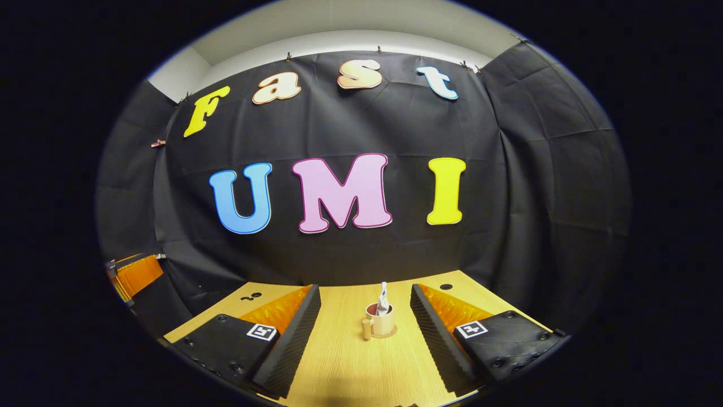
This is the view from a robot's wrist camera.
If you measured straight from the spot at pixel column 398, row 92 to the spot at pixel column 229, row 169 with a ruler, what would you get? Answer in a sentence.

Taking depth into account, the spot at pixel column 398, row 92 and the spot at pixel column 229, row 169 are 81.4 cm apart.

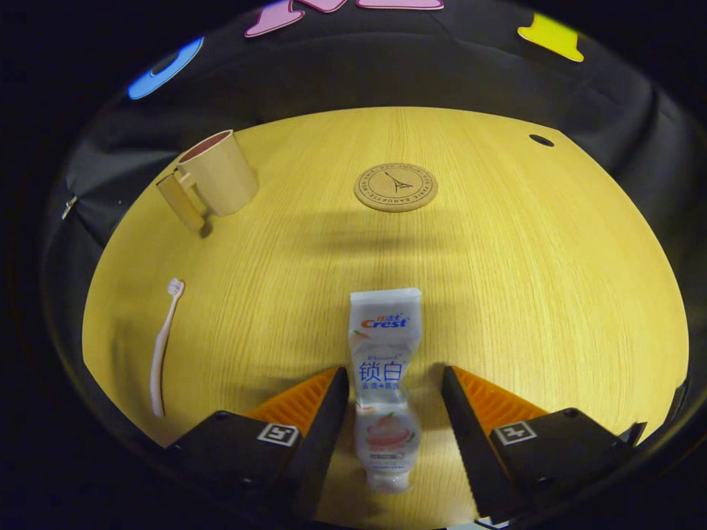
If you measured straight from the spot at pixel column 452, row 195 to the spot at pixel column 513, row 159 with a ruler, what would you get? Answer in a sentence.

Taking depth into account, the spot at pixel column 452, row 195 and the spot at pixel column 513, row 159 are 16.6 cm apart.

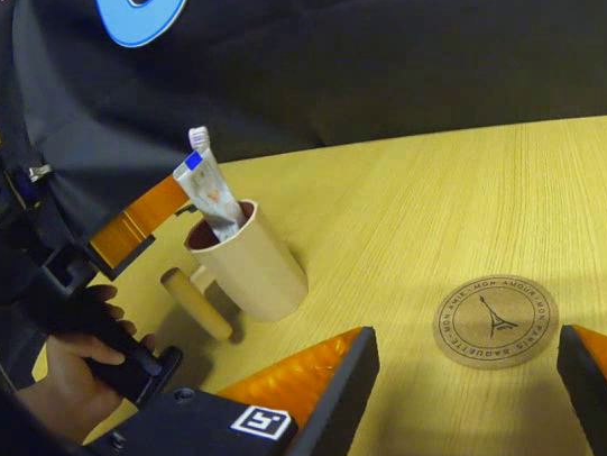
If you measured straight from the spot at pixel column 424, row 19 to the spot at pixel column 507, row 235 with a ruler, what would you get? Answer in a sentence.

Taking depth into account, the spot at pixel column 424, row 19 and the spot at pixel column 507, row 235 are 31.4 cm apart.

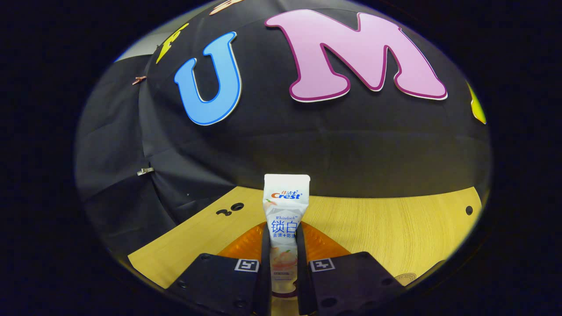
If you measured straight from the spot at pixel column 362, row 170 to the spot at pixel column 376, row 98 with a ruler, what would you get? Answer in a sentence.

Taking depth into account, the spot at pixel column 362, row 170 and the spot at pixel column 376, row 98 are 20.3 cm apart.

